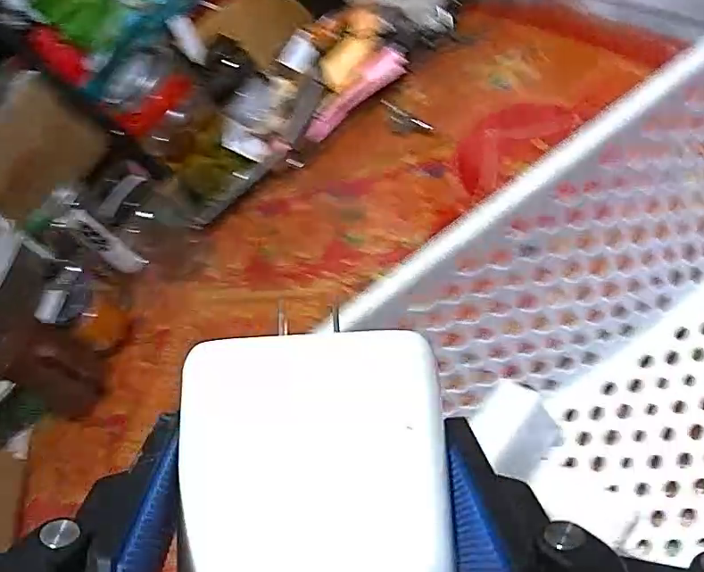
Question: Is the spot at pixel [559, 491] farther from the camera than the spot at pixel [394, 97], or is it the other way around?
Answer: The spot at pixel [394, 97]

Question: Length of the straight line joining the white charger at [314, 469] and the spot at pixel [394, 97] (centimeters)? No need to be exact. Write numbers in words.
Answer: Fifty-one centimetres

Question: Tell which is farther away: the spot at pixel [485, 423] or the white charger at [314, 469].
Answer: The spot at pixel [485, 423]

